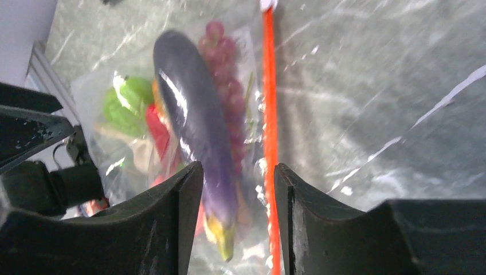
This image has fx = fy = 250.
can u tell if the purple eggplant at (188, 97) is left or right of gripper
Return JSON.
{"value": "left"}
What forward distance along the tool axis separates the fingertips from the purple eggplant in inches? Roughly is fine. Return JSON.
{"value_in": 3}
